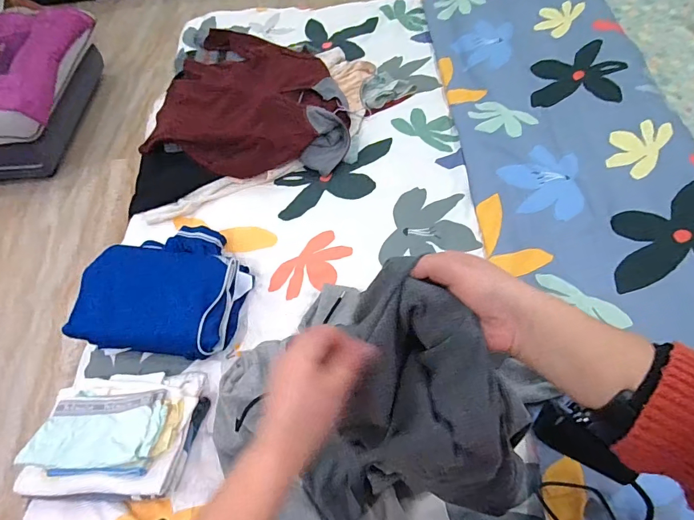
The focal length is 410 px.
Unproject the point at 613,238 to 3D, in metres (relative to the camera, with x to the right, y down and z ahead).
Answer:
(0.584, -0.047, 0.892)

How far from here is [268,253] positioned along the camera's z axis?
1.01 m

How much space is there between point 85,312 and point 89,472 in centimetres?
32.5

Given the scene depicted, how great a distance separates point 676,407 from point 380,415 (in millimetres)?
221

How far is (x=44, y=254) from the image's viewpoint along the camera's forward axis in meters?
1.86

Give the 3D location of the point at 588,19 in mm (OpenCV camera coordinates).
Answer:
(807, -803, 1359)

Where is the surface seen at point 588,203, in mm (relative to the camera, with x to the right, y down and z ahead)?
(573, -134, 968)

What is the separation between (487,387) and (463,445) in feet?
0.17

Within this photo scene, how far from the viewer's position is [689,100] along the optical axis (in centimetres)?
130.1

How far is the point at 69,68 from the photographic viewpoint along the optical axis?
2.19 m

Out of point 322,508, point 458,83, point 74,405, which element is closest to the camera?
point 322,508

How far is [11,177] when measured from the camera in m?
2.19

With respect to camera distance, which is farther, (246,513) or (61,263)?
(61,263)

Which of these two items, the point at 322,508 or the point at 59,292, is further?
the point at 59,292

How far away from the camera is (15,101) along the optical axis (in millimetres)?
1940

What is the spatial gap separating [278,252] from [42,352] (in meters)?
1.23

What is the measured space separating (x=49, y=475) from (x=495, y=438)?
0.73 metres

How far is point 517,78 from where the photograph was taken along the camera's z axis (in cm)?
124.5

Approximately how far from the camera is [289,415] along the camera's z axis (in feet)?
0.99

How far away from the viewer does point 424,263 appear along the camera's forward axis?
319 millimetres

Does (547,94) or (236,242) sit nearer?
(236,242)

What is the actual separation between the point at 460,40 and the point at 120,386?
145.9 cm

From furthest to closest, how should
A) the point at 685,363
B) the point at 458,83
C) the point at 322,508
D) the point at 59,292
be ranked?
the point at 59,292 > the point at 458,83 > the point at 322,508 > the point at 685,363
